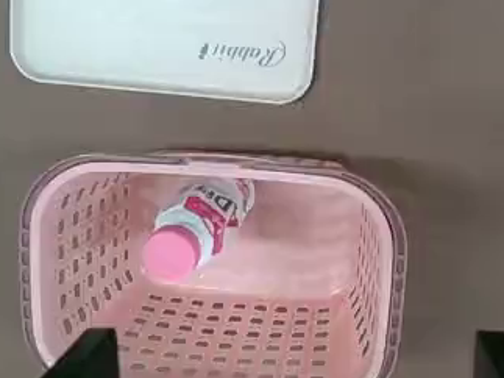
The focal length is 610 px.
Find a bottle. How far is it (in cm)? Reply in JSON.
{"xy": [192, 228], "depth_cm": 45.1}
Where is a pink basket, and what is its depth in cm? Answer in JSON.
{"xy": [289, 322], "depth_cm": 61.3}
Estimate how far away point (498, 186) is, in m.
0.626
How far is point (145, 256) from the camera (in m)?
0.438
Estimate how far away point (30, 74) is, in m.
0.619
